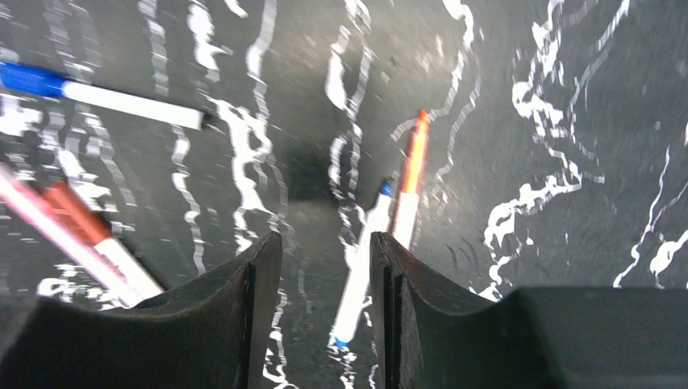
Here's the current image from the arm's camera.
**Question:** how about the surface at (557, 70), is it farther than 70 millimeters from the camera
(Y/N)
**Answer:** Y

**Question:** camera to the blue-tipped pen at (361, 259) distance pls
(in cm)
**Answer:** 21.8 centimeters

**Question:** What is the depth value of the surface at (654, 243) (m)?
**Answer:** 0.213 meters

